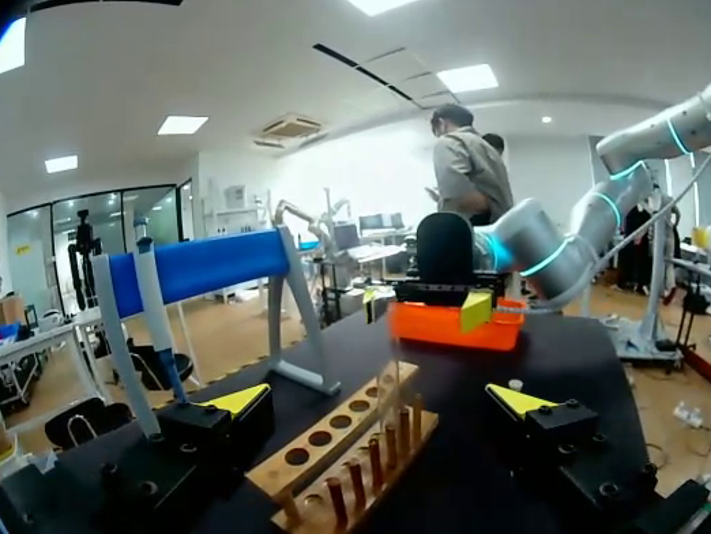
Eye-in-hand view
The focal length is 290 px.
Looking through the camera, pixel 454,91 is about 2978 millimetres away.
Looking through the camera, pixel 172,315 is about 3768 millimetres away.
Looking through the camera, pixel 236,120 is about 3356 millimetres away.
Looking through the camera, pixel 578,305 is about 2530 millimetres away.
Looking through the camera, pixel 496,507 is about 182 millimetres away.
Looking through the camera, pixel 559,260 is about 370 millimetres away.
